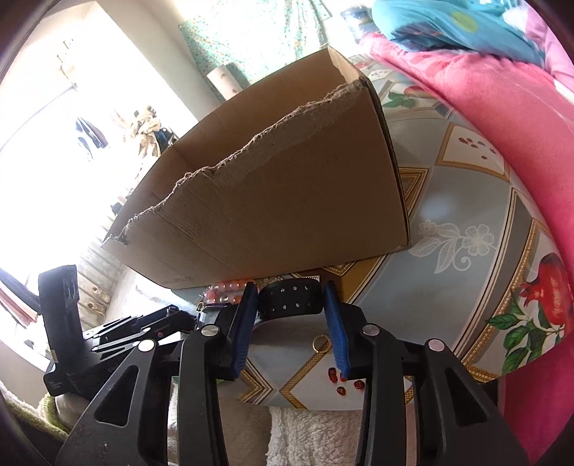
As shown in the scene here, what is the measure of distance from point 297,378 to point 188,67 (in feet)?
8.242

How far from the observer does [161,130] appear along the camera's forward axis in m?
1.795

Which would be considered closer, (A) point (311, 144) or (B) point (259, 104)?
(A) point (311, 144)

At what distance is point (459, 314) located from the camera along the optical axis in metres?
0.082

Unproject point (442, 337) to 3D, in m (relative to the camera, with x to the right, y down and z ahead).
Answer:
(0.074, 0.050, 0.081)

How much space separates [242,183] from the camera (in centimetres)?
9.4

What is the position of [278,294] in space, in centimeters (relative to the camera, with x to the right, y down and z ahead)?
(-0.7, 3.0, 11.1)

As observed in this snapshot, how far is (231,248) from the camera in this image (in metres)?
0.142

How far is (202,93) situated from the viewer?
172.0 cm

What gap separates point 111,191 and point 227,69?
6.199ft

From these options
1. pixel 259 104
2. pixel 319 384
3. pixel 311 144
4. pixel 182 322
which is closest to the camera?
pixel 311 144

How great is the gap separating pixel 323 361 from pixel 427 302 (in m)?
0.067

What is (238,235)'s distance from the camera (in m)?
0.129

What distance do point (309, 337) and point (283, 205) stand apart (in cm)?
8.3

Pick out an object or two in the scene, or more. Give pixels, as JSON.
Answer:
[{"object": "white towel", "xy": [311, 433]}]

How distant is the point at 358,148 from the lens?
75 mm

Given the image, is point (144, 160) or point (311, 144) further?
point (144, 160)

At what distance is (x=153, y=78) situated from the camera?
1265mm
